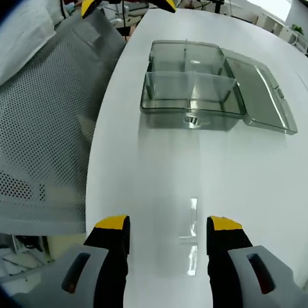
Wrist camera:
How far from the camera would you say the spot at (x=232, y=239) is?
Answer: 0.058 meters
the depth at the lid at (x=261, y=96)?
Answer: 0.150 meters
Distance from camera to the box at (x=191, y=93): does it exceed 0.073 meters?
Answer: yes
